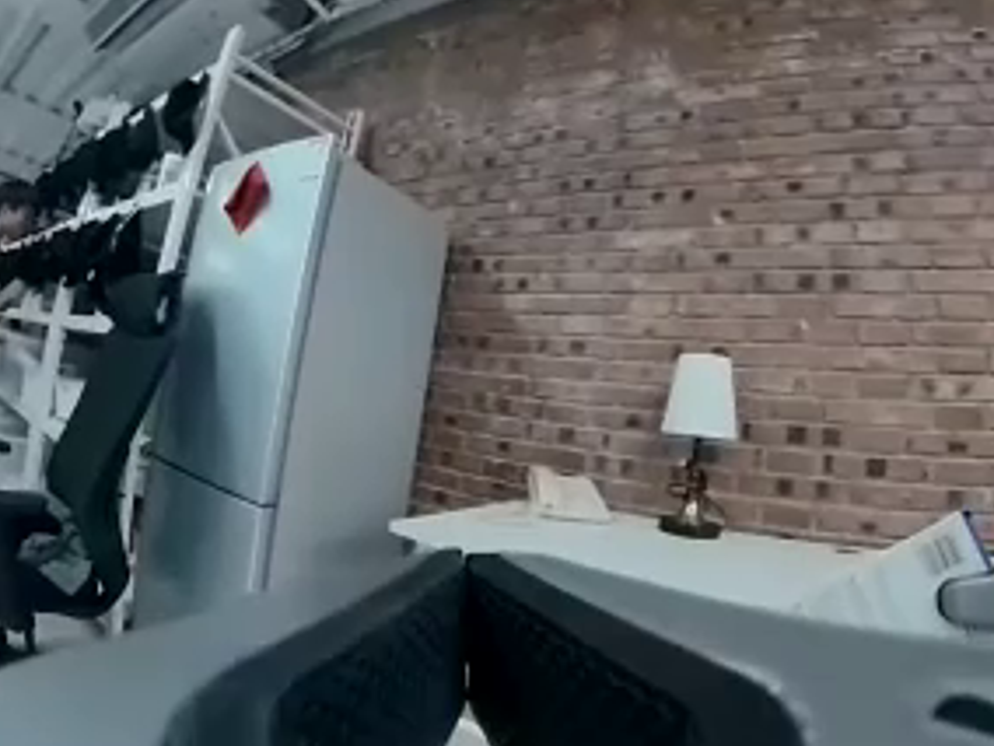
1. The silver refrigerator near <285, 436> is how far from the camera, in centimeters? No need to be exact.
108 centimeters.
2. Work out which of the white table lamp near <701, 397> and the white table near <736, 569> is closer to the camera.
The white table.
